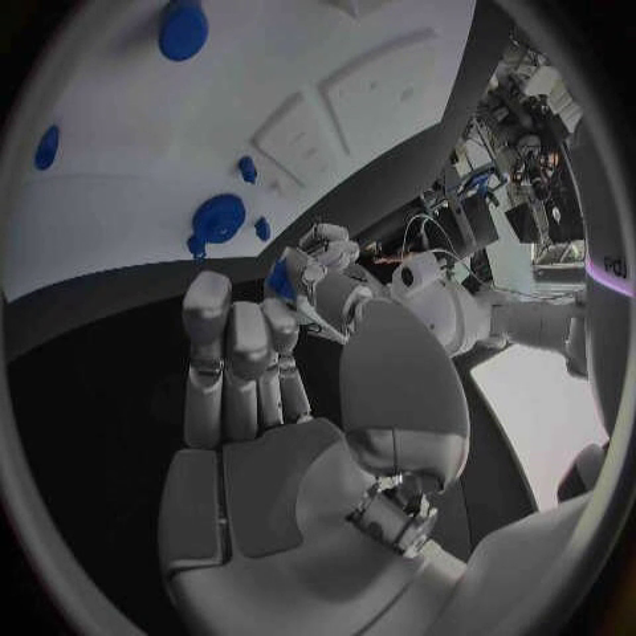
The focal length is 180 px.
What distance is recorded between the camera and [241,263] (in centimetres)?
35.3

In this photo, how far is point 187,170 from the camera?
0.339ft

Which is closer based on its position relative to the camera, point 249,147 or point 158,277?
point 249,147

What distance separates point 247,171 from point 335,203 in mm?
230

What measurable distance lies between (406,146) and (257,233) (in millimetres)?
260

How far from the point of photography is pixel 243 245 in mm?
277

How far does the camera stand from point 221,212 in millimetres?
157

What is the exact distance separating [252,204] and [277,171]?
0.159 feet

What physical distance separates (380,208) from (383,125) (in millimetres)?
354

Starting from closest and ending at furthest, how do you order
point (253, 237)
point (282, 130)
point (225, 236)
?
point (282, 130), point (225, 236), point (253, 237)

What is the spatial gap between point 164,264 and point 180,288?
95 millimetres

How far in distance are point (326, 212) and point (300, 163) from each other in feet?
0.610

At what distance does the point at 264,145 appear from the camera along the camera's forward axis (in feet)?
0.392

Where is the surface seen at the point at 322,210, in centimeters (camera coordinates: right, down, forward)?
(1.9, -16.6, 32.2)

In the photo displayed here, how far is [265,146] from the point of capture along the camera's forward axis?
0.122 m

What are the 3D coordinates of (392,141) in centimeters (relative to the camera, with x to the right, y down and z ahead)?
(11.1, -19.8, 18.9)

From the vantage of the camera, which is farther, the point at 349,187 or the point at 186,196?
the point at 349,187

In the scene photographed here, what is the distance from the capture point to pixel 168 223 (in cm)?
13.5

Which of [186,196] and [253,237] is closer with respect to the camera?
[186,196]

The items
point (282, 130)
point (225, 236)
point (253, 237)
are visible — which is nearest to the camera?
point (282, 130)

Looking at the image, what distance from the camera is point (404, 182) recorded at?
0.355 meters

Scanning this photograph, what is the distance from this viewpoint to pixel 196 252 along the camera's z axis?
0.180 metres

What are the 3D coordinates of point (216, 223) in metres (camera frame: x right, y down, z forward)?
(-0.100, -0.079, 0.161)
